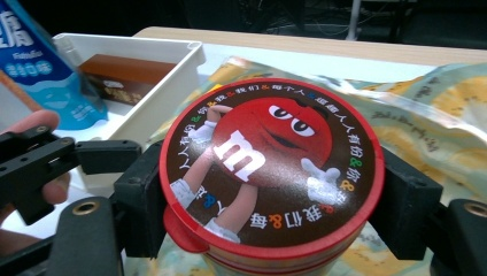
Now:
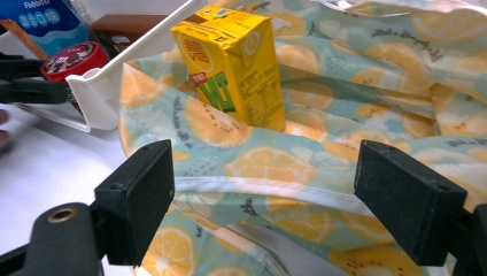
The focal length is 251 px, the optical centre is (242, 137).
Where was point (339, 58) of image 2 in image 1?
hidden
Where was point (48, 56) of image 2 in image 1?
[37, 103]
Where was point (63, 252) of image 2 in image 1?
on the gripper
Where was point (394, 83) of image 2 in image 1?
hidden
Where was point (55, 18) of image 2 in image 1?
[47, 69]
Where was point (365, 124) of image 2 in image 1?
hidden
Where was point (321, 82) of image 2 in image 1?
hidden
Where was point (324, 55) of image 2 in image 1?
hidden
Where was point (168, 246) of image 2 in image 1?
out of view
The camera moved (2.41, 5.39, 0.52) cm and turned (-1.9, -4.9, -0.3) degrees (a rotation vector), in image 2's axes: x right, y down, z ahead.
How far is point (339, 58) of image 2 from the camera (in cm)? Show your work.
Same point in image 1: hidden, so can't triangulate
Estimated depth ~ 20.7 cm
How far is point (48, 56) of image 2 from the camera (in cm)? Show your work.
Same point in image 1: (37, 103)
Lens distortion: small
With the camera's turn undone = (37, 103) rotated by (1.9, 4.9, 0.3) degrees = (70, 96)
Shift in y = 96 - 56 = 40 px
Pixels from centre = 96 - 137 = -41 px
Depth = (focal length * move down - pixels from centre * move ahead) / shift = (251 * 5.39 - (-41) * 0.52) / 40 = (1352.89 - (-21.32)) / 40 = 1374.21 / 40 = 34.4 cm
